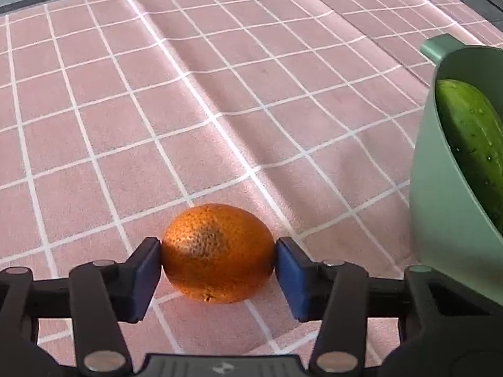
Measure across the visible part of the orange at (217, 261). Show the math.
Physical size ≈ 3.9 cm
Edge pixels: (216, 302), (220, 203)
Size in the image = √((220 − 216)² + (302 − 203)²) = 99 px
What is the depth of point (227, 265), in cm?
13.8
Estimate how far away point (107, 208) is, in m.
0.20
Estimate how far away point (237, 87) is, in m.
0.27
